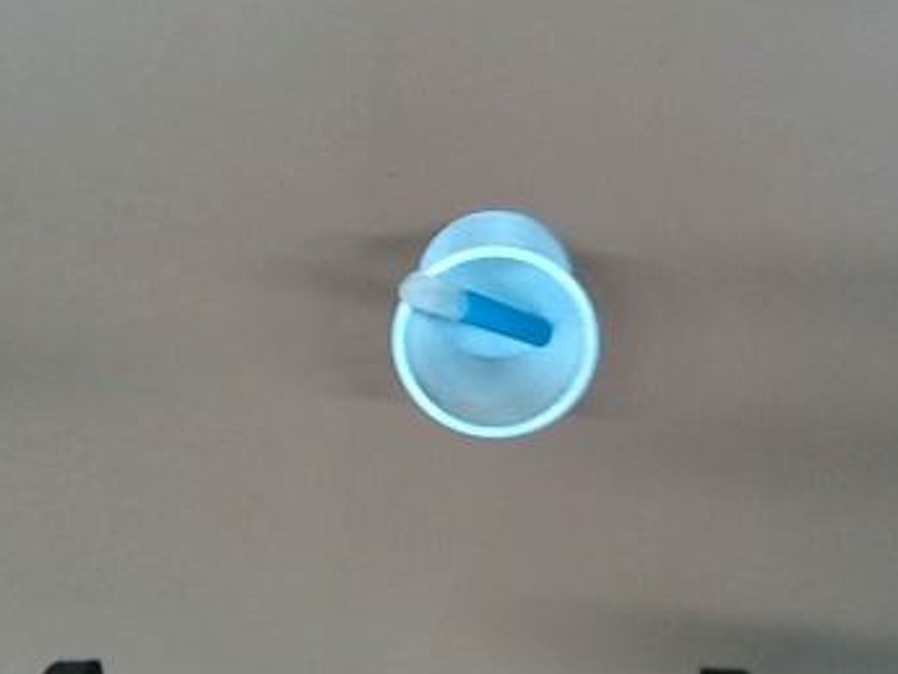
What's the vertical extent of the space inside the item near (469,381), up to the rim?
~4 inches
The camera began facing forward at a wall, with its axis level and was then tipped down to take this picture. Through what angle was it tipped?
~72°
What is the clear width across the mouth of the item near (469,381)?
~3 inches
